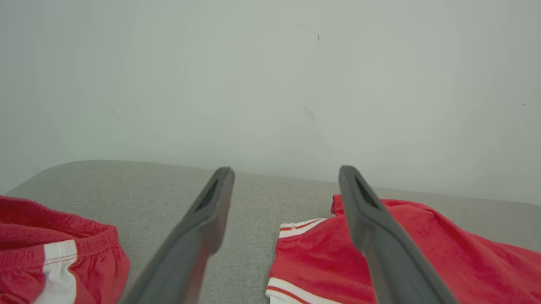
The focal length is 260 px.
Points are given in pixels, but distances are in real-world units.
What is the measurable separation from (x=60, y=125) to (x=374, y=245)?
0.68 meters

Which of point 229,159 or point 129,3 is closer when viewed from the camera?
point 129,3

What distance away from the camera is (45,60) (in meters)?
0.50

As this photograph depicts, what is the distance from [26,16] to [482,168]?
107.2 cm

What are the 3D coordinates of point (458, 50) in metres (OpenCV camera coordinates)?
(0.403, -0.219, 0.535)

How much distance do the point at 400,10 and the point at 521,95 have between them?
388 mm

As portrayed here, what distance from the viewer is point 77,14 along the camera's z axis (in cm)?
47.0

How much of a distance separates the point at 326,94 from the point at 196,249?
53.2 cm

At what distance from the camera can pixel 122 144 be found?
58.6 cm

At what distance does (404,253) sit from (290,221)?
0.28 meters

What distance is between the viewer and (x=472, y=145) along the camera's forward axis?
64.3cm

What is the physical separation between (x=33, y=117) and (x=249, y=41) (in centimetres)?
47.9

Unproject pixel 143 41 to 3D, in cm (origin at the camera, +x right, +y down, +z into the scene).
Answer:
(-24.1, -21.0, 49.7)

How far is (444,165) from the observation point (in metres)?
0.67

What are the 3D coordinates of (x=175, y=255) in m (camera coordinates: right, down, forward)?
(-0.024, 0.026, 0.069)

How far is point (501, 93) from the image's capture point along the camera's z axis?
1.914 ft

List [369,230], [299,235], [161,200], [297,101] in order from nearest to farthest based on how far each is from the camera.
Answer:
[369,230], [299,235], [161,200], [297,101]

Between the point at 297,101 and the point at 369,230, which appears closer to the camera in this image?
the point at 369,230

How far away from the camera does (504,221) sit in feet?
1.45

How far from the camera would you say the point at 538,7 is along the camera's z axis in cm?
50.2

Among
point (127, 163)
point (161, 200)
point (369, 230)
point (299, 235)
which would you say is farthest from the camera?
point (127, 163)

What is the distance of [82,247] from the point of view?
0.22 metres

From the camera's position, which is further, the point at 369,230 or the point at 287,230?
the point at 287,230
